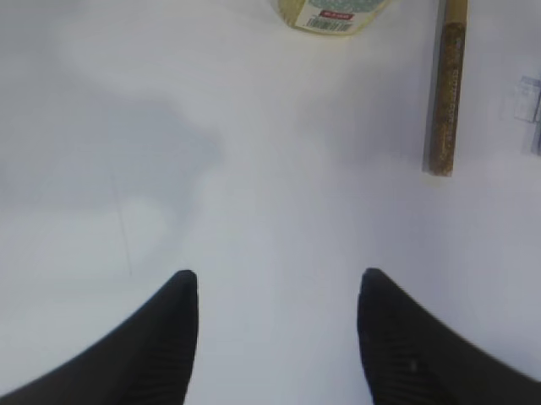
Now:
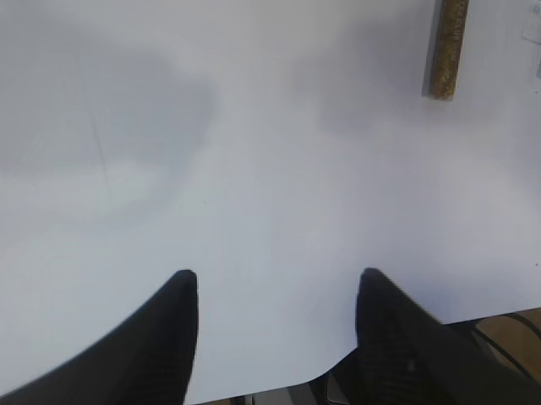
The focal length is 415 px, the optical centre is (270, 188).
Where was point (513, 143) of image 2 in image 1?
[513, 215]
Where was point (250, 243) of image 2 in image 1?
[261, 316]
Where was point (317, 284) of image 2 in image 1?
[328, 358]
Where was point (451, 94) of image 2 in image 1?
[450, 170]
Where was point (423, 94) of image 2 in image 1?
[423, 170]
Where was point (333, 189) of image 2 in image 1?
[341, 261]
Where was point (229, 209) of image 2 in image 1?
[241, 282]
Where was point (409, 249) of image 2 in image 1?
hidden
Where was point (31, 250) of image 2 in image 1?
[50, 325]
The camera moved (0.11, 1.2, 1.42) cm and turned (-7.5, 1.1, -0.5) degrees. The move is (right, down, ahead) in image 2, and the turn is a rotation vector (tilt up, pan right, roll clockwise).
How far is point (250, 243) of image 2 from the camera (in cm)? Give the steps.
Match in image 1: (261, 316)
Lens distortion: small
Corrected for the turn = (261, 316) rotated by (7.5, -1.1, 0.5) degrees = (253, 258)
Parallax in y = 258 - 243 = 15 px
Pixels from centre = 258 - 188 = 70 px
Depth = (focal length · move down - pixels from centre · move ahead) / parallax = (415 · 1.2 - 70 · 1.42) / 15 = (498 - 99.4) / 15 = 398.6 / 15 = 26.6 cm
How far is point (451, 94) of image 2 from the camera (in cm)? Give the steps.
Match in image 1: (450, 170)
Lens distortion: small
Corrected for the turn = (450, 170) rotated by (7.5, -1.1, 0.5) degrees = (443, 117)
Parallax in y = 117 - 94 = 23 px
Pixels from centre = 117 - 188 = -71 px
Depth = (focal length · move down - pixels from centre · move ahead) / parallax = (415 · 1.2 - (-71) · 1.42) / 23 = (498 - (-100.82)) / 23 = 598.82 / 23 = 26.0 cm
